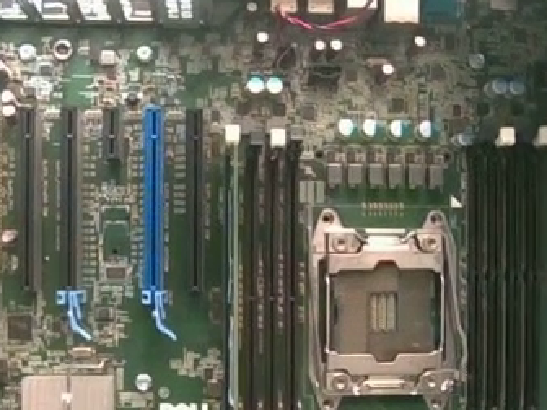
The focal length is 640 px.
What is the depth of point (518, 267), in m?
0.330
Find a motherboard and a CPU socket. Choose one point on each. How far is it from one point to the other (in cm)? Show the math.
Motherboard: pixel (212, 236), depth ≈ 32.5 cm
CPU socket: pixel (386, 334), depth ≈ 32.7 cm
Gap in the image plane ≈ 10.2 cm
Depth gap = 32.7 - 32.5 = 0.2 cm
Straight-line distance = √(gap in the image plane² + depth gap²) = √(10.2² + 0.2²) = 10.2 cm
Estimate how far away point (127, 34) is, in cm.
32.4
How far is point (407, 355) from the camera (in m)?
0.324
